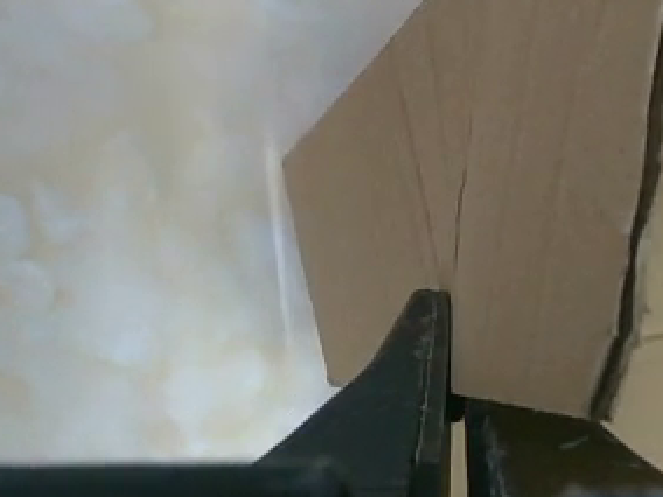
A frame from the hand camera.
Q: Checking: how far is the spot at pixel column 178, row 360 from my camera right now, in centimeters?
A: 23.8
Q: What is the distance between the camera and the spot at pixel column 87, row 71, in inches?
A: 9.1
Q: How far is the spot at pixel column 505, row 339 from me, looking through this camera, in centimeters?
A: 10.7
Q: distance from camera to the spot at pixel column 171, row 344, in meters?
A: 0.237
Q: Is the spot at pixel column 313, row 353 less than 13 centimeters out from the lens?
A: no
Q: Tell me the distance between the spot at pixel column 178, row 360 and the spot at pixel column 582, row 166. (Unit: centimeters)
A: 16.2
